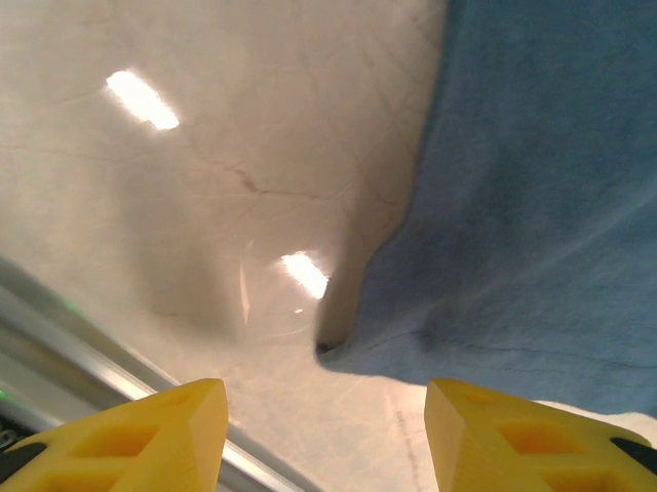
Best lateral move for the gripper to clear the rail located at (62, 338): right.
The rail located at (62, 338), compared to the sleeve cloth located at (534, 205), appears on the left side in the image.
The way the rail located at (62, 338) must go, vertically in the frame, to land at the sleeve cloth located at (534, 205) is up.
